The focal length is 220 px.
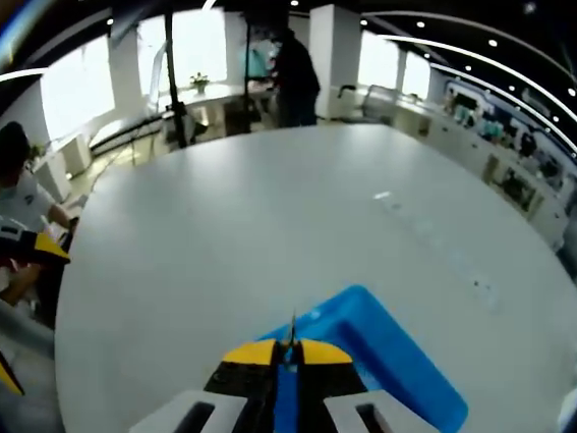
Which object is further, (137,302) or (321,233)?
(321,233)

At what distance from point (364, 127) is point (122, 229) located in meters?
0.88

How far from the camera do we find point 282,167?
0.46 meters

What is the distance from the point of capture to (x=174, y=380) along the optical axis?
0.14 meters

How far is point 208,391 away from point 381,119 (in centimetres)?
246.9

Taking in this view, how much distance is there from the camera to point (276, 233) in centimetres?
30.3

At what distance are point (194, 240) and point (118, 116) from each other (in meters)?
3.89

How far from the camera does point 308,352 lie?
0.273ft

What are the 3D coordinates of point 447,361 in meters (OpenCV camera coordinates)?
(0.183, 0.159, 0.154)

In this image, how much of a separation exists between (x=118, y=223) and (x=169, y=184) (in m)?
0.14

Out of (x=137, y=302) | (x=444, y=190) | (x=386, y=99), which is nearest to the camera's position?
(x=137, y=302)

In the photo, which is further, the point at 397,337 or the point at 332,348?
the point at 397,337

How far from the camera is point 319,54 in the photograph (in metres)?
2.77

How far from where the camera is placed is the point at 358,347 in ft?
0.57

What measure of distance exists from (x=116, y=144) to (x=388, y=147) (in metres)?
3.81

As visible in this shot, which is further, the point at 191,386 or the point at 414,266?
the point at 414,266

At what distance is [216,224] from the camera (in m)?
0.31

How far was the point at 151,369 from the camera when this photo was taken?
5.62 inches

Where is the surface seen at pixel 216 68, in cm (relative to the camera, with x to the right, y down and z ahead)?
(-112.1, -236.7, 271.6)

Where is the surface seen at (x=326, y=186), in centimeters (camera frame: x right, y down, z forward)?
(7.2, -5.7, 40.8)

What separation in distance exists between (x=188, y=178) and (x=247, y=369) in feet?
1.41

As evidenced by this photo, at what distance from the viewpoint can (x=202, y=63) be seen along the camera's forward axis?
255.4 centimetres

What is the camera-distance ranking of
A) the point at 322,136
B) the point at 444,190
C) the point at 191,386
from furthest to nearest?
the point at 322,136
the point at 444,190
the point at 191,386
